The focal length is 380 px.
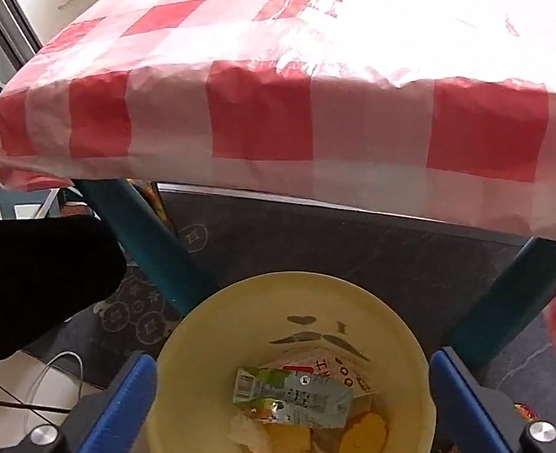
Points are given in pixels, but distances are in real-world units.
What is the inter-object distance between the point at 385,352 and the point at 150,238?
0.300 metres

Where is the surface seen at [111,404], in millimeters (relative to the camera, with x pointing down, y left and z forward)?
(44, 43, 83)

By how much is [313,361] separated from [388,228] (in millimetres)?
288

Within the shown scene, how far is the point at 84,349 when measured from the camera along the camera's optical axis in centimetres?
59.1

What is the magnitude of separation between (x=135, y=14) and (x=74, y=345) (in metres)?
0.565

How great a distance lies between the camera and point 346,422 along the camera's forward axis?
1.273ft

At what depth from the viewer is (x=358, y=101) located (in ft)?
0.543

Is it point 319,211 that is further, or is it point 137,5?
point 319,211

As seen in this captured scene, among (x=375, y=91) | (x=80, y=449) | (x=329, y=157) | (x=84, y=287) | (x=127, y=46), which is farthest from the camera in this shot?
(x=84, y=287)

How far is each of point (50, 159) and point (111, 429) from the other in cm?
23.2

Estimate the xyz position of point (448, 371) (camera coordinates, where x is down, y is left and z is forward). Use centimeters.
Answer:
(3.9, -4.7, 9.2)

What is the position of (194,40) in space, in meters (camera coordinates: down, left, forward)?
(-0.115, 0.052, 0.215)

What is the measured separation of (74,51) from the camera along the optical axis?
0.258m

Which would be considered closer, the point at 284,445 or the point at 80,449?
the point at 80,449

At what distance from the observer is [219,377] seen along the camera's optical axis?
0.372 m

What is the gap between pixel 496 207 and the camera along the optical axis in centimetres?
16.2

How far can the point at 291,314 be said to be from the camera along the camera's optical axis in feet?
1.183

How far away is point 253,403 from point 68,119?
329 mm

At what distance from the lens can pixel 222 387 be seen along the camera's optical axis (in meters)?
0.379

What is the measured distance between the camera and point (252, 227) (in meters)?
0.667

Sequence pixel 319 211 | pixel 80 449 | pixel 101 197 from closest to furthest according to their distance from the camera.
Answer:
pixel 80 449 → pixel 101 197 → pixel 319 211

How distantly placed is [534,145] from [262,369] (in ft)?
1.133

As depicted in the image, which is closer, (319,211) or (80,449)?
(80,449)
